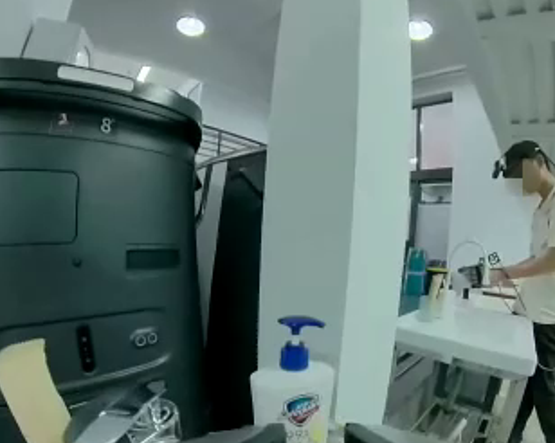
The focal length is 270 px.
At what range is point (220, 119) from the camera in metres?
5.899

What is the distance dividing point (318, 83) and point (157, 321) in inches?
22.17

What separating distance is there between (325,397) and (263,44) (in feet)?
19.861

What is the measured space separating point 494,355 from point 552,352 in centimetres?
81.5

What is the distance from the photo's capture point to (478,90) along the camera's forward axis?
2148 millimetres

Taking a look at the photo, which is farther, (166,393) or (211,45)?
(211,45)

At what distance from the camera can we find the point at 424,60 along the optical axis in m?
4.629

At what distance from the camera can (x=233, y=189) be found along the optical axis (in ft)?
2.936

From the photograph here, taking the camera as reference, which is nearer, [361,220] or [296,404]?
[296,404]

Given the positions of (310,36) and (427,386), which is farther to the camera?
(427,386)

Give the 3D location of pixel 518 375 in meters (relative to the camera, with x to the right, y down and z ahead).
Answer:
(0.627, 0.372, 0.468)

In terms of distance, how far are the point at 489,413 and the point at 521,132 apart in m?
3.474

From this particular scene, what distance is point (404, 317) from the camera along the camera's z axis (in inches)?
35.63

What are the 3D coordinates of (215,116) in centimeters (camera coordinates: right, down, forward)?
(-131.5, -224.0, 583.6)

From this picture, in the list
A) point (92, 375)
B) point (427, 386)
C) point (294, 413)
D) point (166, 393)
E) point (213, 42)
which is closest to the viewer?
point (294, 413)

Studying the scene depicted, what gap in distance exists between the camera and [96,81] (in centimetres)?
42.0

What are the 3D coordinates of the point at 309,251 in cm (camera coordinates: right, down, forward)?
(5.6, 5.2, 48.1)

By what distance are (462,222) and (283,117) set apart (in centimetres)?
500.1

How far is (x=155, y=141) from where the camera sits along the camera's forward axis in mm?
559

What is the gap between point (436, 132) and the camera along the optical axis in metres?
5.182

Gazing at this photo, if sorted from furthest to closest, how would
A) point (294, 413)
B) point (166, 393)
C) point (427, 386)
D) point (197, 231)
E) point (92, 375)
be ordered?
point (427, 386) → point (197, 231) → point (166, 393) → point (92, 375) → point (294, 413)

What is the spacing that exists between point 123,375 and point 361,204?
546 mm

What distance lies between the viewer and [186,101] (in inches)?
21.20
